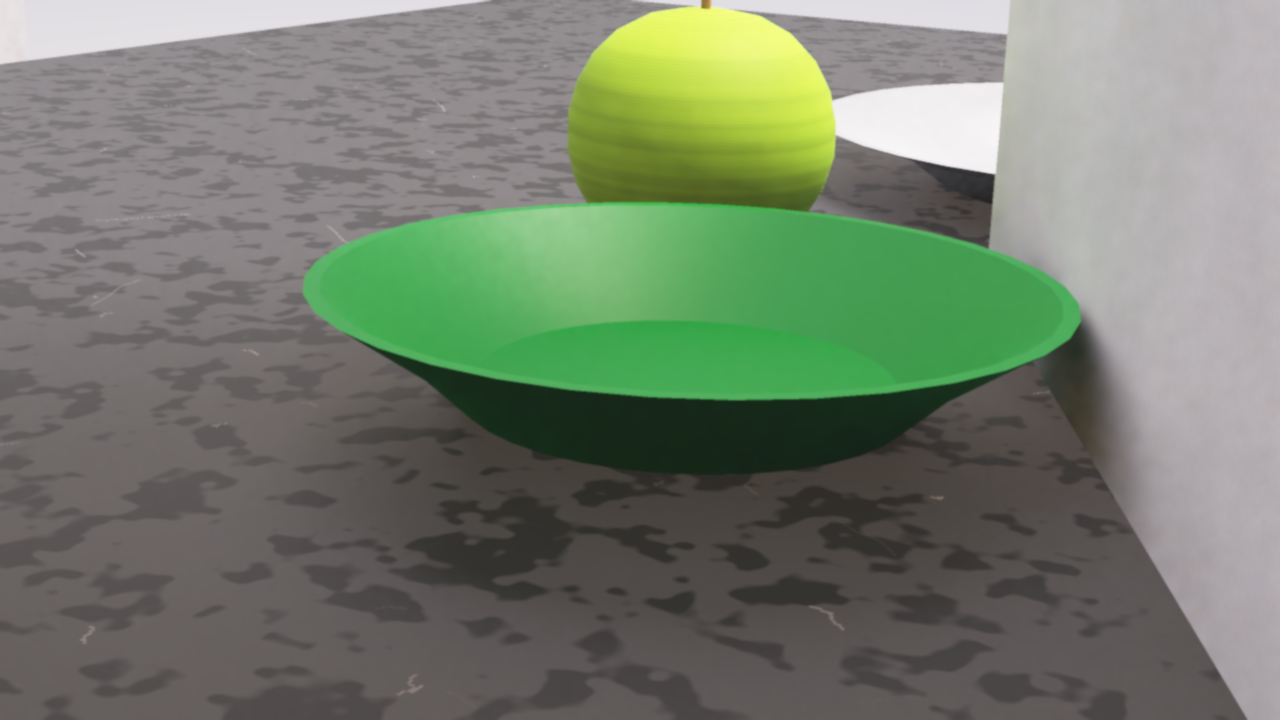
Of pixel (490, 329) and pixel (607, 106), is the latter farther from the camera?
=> yes
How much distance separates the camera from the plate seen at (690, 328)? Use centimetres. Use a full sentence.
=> From the viewpoint of this photo, the plate seen at (690, 328) is 38.4 cm away.
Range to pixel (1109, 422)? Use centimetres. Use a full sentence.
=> The distance from the camera to pixel (1109, 422) is 31.3 cm.
